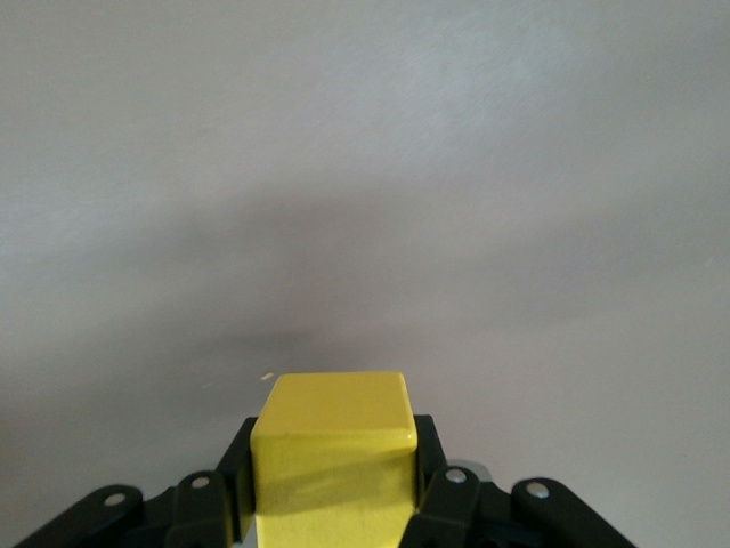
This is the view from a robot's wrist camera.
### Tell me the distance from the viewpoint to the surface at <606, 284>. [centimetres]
Roughly 30.4 cm

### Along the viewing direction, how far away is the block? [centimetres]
Roughly 13.1 cm

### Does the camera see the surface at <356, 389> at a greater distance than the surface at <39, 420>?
No

